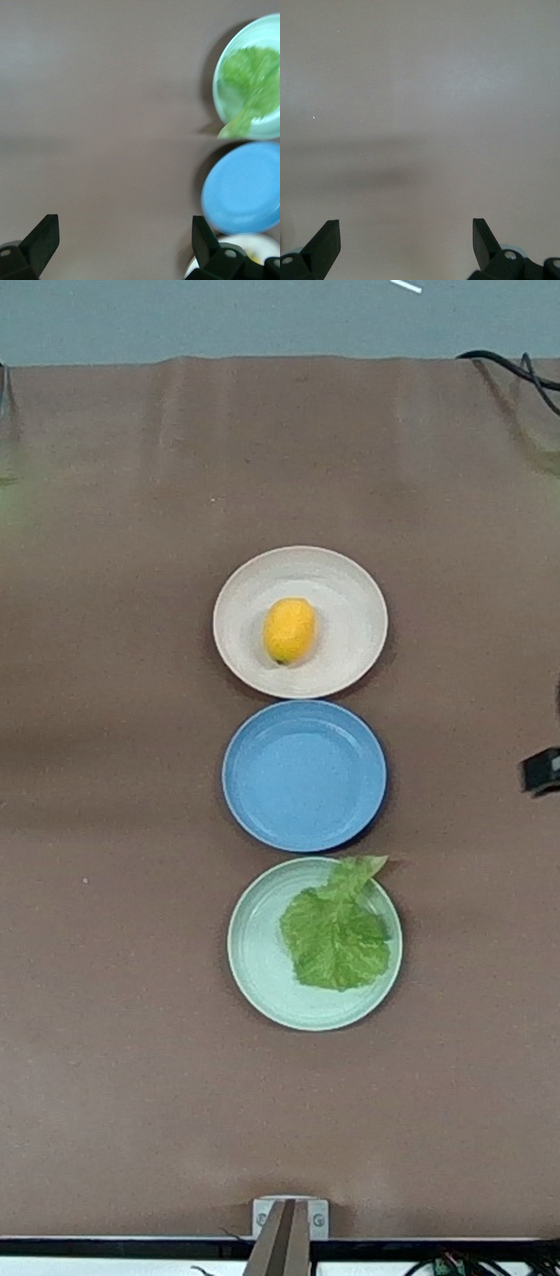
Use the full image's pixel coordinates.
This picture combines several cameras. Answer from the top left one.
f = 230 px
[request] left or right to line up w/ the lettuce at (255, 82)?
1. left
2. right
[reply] 2.
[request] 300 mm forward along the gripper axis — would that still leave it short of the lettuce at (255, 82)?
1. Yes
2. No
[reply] 2.
